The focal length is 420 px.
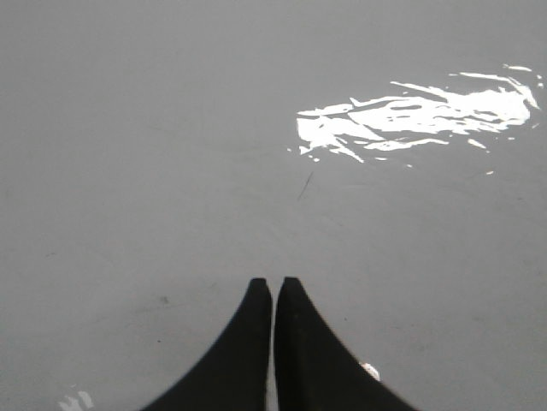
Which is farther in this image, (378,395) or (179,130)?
(179,130)

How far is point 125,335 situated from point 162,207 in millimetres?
59

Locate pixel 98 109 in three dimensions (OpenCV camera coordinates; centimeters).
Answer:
(-9.2, -4.1, 22.2)

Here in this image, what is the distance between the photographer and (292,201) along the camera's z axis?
7.83 inches

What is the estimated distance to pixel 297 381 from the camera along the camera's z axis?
69 millimetres

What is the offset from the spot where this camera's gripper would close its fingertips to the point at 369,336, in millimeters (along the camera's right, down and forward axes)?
(40, 29, 61)

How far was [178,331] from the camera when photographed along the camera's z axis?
18.5 centimetres

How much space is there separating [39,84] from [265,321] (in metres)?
0.205

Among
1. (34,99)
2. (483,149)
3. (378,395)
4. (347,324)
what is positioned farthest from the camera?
(34,99)

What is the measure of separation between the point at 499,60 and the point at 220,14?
0.148 m

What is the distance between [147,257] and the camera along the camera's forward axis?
0.196 metres

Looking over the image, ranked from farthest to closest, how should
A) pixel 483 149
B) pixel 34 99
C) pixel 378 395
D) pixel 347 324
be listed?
pixel 34 99 > pixel 483 149 > pixel 347 324 > pixel 378 395

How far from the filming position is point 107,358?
183mm

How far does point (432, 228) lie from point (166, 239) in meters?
0.122

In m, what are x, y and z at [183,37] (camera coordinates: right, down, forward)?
(-0.049, -0.082, 0.231)

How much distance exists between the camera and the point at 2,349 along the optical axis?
18.9 centimetres

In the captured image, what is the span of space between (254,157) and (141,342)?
0.098 meters

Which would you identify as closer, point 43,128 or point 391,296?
point 391,296

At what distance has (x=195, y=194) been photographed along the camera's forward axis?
204mm

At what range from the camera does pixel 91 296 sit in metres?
0.192

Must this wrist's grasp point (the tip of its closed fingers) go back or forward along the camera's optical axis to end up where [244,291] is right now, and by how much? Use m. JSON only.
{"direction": "forward", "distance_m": 0.073}

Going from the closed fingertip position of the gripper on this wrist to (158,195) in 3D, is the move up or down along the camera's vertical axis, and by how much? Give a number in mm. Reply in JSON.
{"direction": "up", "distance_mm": 29}

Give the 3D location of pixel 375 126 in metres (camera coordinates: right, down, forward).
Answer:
(0.050, -0.031, 0.208)

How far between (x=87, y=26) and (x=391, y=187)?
0.187 metres

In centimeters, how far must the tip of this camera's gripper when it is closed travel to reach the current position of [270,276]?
7.4

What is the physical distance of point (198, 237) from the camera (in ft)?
0.648
